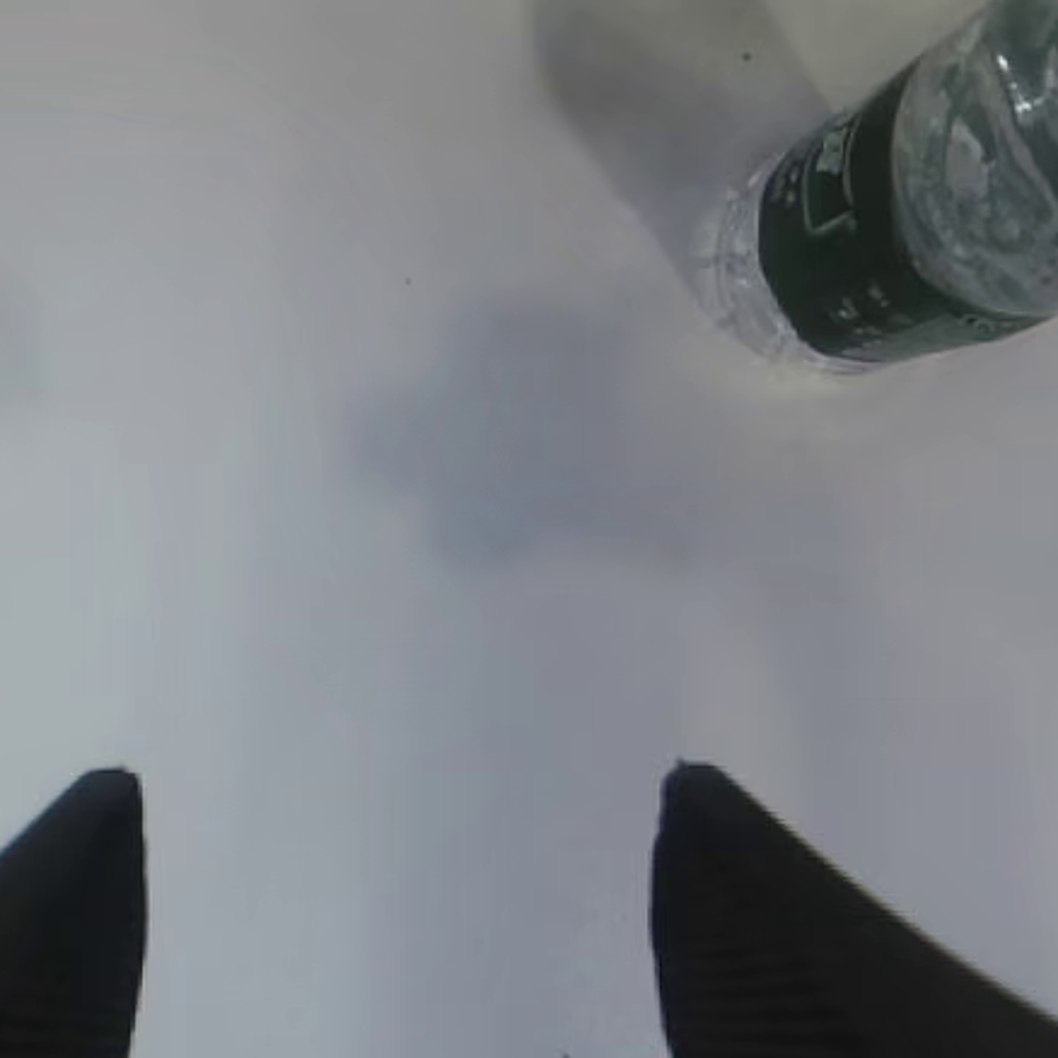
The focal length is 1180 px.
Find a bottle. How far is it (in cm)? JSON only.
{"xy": [967, 206], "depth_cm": 20.8}
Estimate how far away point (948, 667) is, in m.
0.31
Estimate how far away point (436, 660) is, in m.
0.28
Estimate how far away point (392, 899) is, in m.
0.28
